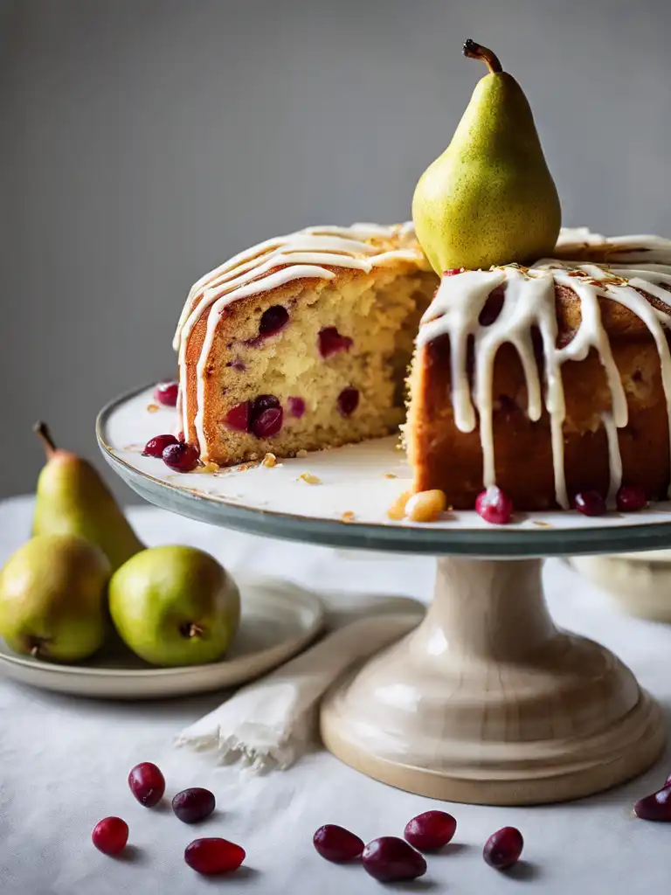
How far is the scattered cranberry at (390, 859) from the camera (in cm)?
105.2
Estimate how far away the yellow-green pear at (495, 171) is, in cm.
115.3
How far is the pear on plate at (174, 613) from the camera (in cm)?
117.7
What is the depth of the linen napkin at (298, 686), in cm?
115.1
